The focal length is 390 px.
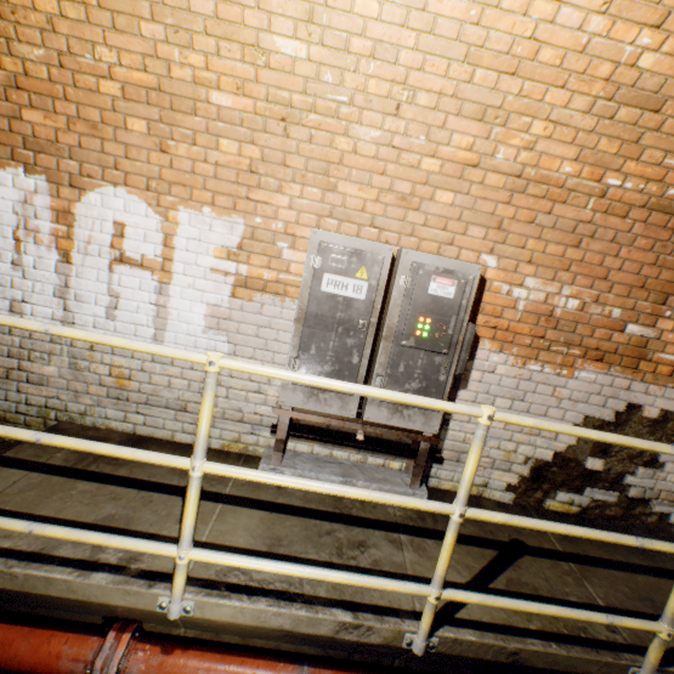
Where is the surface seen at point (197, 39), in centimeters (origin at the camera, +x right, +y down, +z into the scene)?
(-84, -181, 236)

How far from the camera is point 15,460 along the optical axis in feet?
8.96

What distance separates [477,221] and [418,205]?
0.46 meters

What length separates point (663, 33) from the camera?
78.1 inches

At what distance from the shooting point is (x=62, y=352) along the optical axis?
3.18 m

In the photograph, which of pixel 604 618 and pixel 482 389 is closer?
pixel 604 618

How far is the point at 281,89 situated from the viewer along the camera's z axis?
8.14 ft

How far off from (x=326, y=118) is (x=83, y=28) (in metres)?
1.54

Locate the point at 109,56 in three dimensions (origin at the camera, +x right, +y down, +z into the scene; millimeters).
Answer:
(-1428, -1775, 2480)

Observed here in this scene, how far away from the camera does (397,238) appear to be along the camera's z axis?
9.49 ft

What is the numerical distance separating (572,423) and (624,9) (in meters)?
2.82

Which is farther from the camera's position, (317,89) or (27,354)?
(27,354)

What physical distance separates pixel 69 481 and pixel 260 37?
9.95ft

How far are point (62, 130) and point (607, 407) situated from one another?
468cm

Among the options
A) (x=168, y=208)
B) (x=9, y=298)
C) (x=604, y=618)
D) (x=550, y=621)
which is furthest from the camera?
(x=9, y=298)

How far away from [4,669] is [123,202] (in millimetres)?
2788

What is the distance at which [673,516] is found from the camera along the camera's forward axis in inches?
135

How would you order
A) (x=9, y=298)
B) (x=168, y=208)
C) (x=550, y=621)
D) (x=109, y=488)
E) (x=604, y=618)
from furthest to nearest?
(x=9, y=298) → (x=168, y=208) → (x=109, y=488) → (x=550, y=621) → (x=604, y=618)

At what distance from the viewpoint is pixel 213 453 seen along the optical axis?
3.26 m

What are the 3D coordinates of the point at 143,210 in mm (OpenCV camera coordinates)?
(-1411, -933, 2901)

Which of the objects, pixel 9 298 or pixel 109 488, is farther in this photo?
pixel 9 298

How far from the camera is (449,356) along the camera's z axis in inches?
111

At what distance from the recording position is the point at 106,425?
3314 mm
